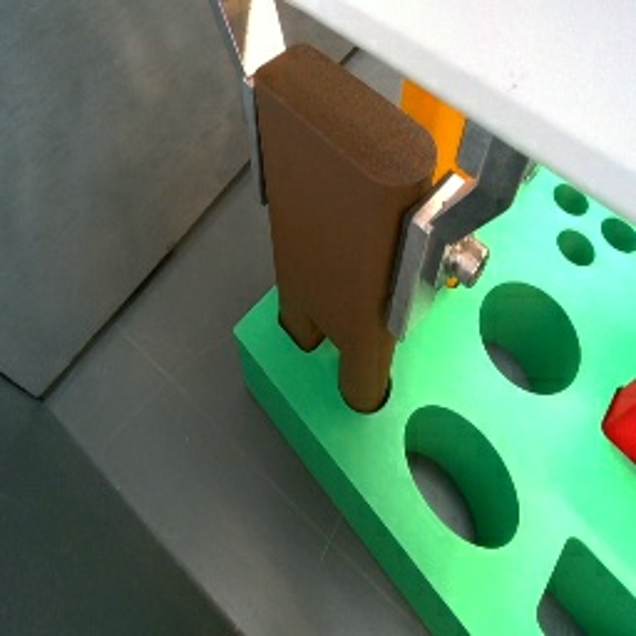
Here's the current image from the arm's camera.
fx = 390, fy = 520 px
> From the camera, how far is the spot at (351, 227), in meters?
0.128
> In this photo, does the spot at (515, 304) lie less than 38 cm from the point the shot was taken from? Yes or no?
yes
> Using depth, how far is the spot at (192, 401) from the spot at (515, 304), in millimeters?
202
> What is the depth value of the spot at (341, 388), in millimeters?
188
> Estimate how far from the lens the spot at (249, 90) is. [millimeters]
142
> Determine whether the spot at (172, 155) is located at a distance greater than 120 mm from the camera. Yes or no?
yes
